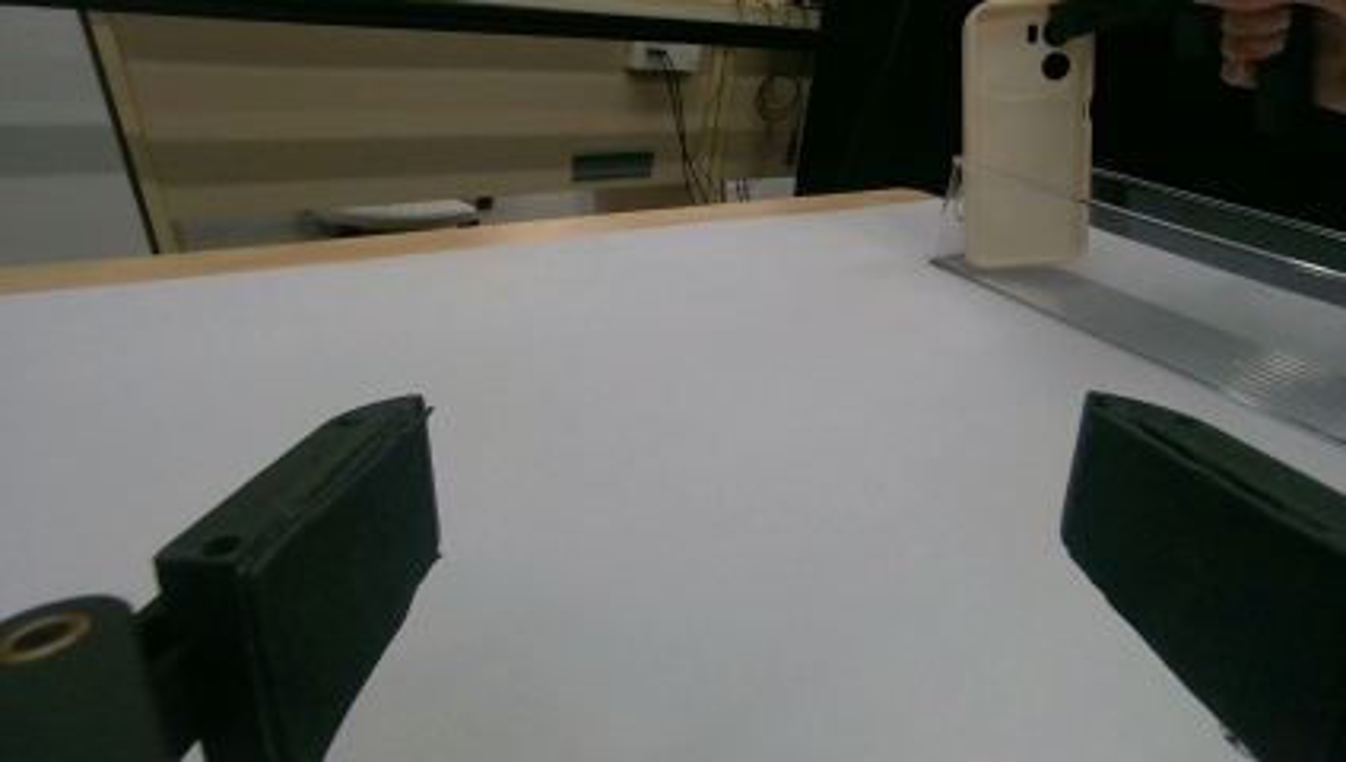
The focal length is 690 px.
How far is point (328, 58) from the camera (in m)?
1.21
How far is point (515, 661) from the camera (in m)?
0.18
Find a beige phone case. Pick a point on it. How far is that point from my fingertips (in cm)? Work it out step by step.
Where the fingertips would meet: pixel (732, 426), depth ≈ 11.4 cm
Beige phone case: pixel (1026, 77), depth ≈ 46.9 cm
Forward = object depth - fingertip depth = 46.9 - 11.4 = 35.5 cm
Right of the fingertips ≈ 23.2 cm
Down from the fingertips ≈ -21.6 cm
Straight-line distance = √(forward² + right² + down²) = √(35.5² + 23.2² + (-21.6)²) = 47.6 cm
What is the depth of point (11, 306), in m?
0.31
